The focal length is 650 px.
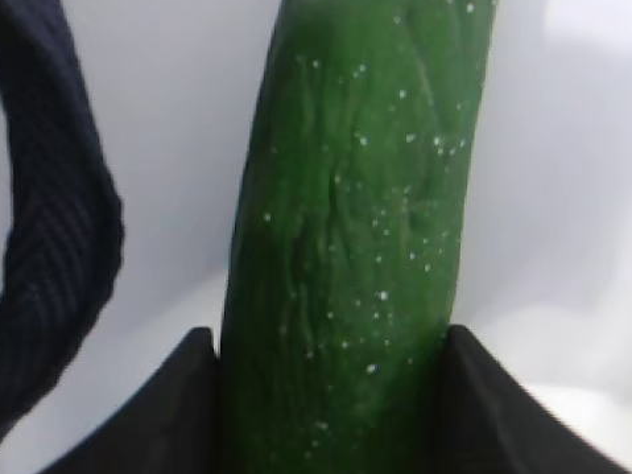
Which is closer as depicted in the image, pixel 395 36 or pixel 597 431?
pixel 395 36

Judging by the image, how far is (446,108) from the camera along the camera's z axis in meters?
0.10

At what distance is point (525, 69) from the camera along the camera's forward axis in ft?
0.45

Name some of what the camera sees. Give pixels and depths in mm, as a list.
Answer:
- cucumber (355, 285): 96 mm

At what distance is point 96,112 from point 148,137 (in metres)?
0.02

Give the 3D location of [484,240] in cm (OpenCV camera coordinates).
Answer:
(3.7, 0.1, 13.9)

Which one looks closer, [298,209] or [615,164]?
[298,209]

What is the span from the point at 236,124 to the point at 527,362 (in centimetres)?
8.6

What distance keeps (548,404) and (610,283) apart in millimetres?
28

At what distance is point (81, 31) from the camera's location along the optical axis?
17.3 centimetres

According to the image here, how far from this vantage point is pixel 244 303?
10.1cm

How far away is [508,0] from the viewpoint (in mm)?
139

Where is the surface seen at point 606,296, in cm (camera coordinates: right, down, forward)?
(5.9, 1.2, 13.2)

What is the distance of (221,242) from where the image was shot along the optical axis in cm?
15.9

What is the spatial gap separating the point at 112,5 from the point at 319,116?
0.10m

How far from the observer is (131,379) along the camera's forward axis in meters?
0.17

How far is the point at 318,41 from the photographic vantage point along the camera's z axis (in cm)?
9.5
